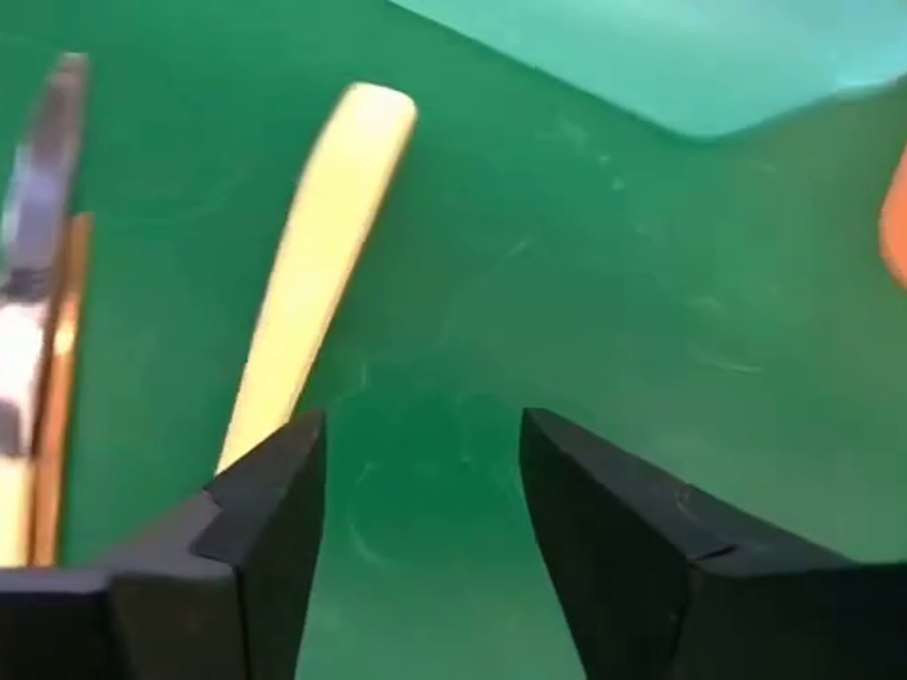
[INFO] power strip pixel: not in this picture
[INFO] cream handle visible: yes
